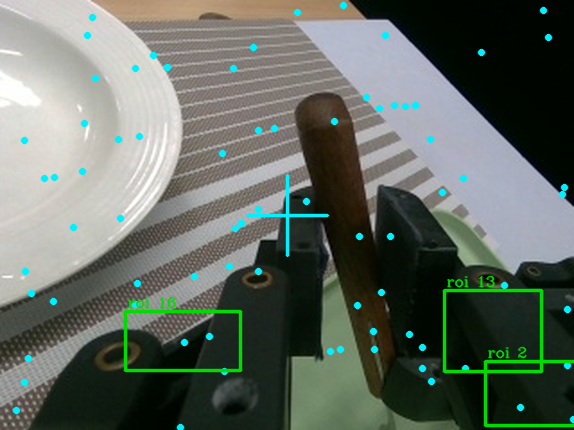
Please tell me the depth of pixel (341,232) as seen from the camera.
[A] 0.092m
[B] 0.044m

A

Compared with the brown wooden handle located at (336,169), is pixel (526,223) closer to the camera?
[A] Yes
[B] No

B

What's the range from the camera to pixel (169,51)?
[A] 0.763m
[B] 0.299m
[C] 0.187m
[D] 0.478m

B

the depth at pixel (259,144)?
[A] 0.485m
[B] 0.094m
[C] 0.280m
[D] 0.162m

C

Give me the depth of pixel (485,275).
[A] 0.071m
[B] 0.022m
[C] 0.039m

A

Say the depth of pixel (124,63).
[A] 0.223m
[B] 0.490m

A

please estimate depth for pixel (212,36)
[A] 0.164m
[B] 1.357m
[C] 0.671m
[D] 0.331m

D

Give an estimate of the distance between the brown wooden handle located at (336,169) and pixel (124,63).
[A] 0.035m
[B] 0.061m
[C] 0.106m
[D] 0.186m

D

